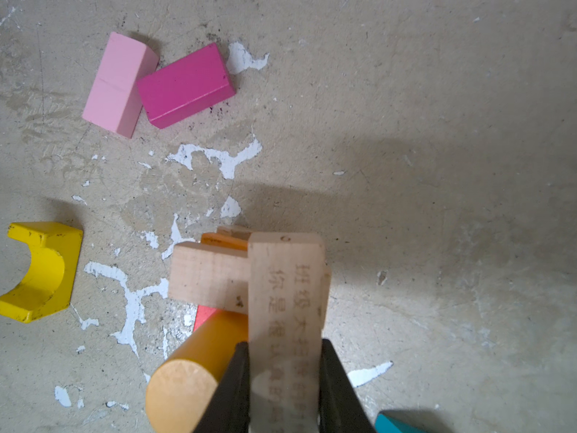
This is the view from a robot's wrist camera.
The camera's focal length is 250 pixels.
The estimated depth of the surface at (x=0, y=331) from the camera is 19.0cm.
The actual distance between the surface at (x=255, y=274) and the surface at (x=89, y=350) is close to 19.3cm.
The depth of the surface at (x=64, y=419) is 18.5cm.
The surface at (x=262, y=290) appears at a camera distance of 7.9cm.
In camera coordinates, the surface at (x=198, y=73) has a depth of 16.0cm.
